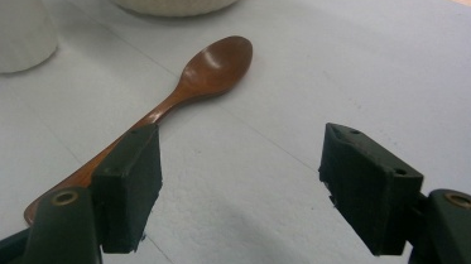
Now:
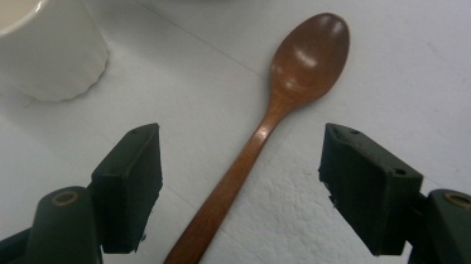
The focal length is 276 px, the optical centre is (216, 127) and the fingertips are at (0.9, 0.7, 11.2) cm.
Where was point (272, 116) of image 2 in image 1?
[172, 100]
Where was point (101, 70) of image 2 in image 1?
[45, 56]
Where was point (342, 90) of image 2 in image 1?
[246, 94]
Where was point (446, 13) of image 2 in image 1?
[340, 54]
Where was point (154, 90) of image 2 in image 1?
[86, 78]
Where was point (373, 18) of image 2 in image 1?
[282, 51]
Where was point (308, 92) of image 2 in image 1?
[211, 88]
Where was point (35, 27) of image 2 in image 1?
out of view
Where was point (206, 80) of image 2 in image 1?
[131, 75]
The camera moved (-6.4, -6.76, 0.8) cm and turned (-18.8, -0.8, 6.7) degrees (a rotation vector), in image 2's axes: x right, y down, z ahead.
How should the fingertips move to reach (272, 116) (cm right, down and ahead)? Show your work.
In image 1: (172, 100)
Lens distortion: small
Without the rotation = (172, 100) rotated by (18.8, 0.8, -6.7) degrees = (164, 8)
Shift in x = 164 - 272 = -108 px
Pixels from centre = 164 - 216 = -52 px
Depth = (focal length * move right - pixels from centre * move ahead) / shift = (276 * (-6.4) - (-52) * 0.8) / (-108) = (-1766.4 - (-41.6)) / (-108) = -1724.8 / (-108) = 16.0 cm
Right of the camera = (x - centre x) * depth / focal length = (272 - 216) * 16.0 / 276 = 3.2 cm
Down from the camera = (y - centre y) * depth / focal length = (116 - 127) * 16.0 / 276 = -0.6 cm
Offset = (right, down, depth) - fingertips = (3.2, -0.6, 16.0) - (0.9, 0.7, 11.2) = (2.3, -1.3, 4.8) cm
Would the fingertips close on that exact spot? no
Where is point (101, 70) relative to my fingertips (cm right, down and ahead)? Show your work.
In image 1: (45, 56)
Lens distortion: small
Without the rotation = (45, 56) rotated by (18.8, 0.8, -6.7) degrees = (13, -27)
Shift in y = -27 - 70 = -97 px
Pixels from centre = -27 - 127 = -154 px
Depth = (focal length * move down - pixels from centre * move ahead) / shift = (276 * (-6.76) - (-154) * 0.8) / (-97) = (-1865.76 - (-123.2)) / (-97) = -1742.56 / (-97) = 18.0 cm
Right of the camera = (x - centre x) * depth / focal length = (101 - 216) * 18.0 / 276 = -7.5 cm
Down from the camera = (y - centre y) * depth / focal length = (70 - 127) * 18.0 / 276 = -3.7 cm
Offset = (right, down, depth) - fingertips = (-7.5, -3.7, 18.0) - (0.9, 0.7, 11.2) = (-8.4, -4.4, 6.8) cm
Would the fingertips close on that exact spot? no
